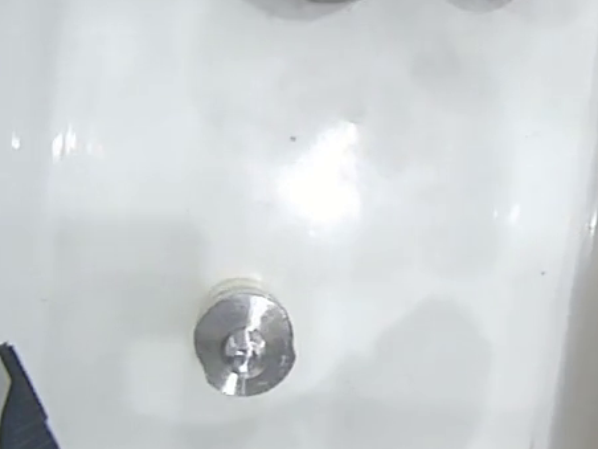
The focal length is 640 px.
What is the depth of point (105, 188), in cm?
18.3
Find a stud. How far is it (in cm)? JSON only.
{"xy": [246, 346], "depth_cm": 15.0}
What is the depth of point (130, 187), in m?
0.185
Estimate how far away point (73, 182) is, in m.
0.181
